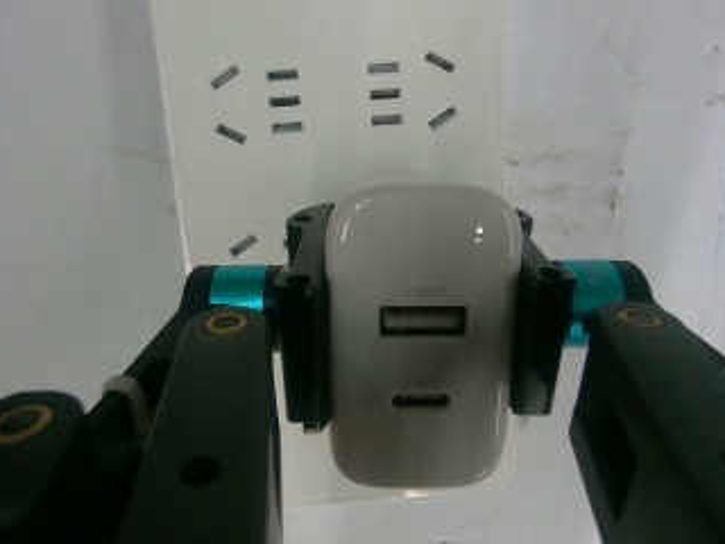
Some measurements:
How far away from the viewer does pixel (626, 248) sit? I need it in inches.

6.4 inches

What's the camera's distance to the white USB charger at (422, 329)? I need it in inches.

3.6 inches

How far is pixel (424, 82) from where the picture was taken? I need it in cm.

12.2 centimetres

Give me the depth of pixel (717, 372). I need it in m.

0.065 metres

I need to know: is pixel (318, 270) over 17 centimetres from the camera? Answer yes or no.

no

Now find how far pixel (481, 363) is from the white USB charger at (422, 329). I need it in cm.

1.3 centimetres

